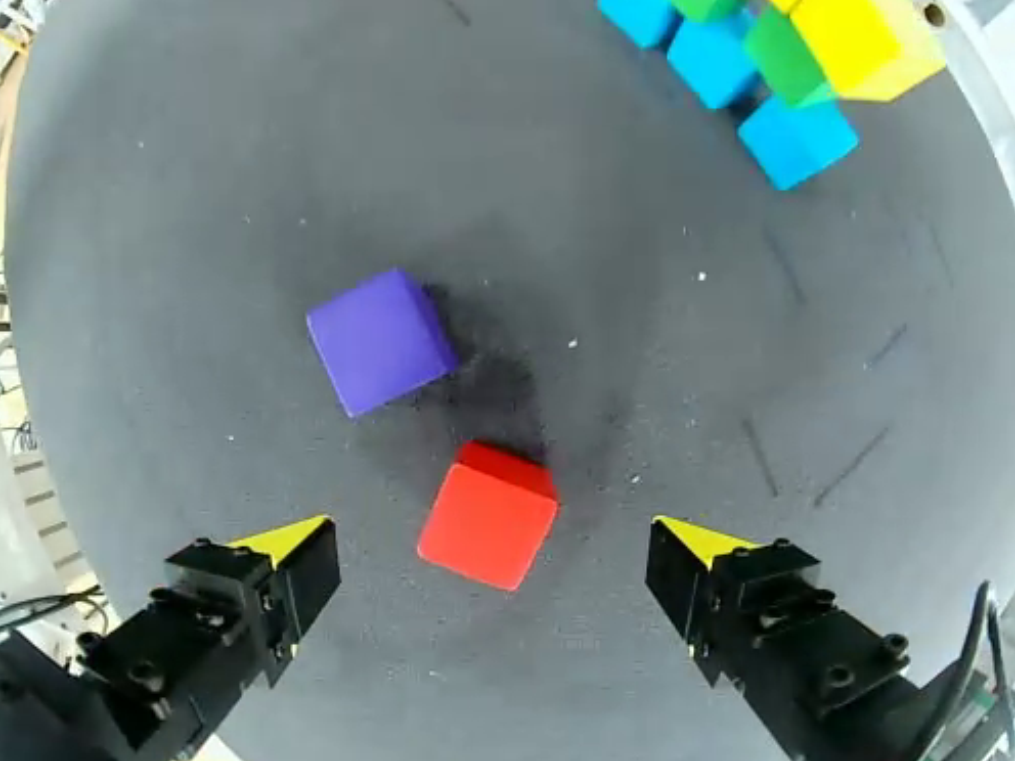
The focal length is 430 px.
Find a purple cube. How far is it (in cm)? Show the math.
Position in the image: (379, 336)
Endpoints: (355, 287), (405, 393)
Apparent span = sqrt((405 - 355)^2 + (393 - 287)^2) = 117 px
Physical span: about 2.9 cm
Depth = focal length * physical span / apparent span = 430 * 2.9 / 117 = 10.7 cm
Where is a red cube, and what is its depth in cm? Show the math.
Position in the image: (498, 504)
Endpoints: (437, 494), (543, 538)
Apparent span = sqrt((543 - 437)^2 + (538 - 494)^2) = 115 px
Physical span: about 2.9 cm
Depth = focal length * physical span / apparent span = 430 * 2.9 / 115 = 10.8 cm
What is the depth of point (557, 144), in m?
0.128
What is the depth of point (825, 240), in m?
0.126
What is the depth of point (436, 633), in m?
0.138
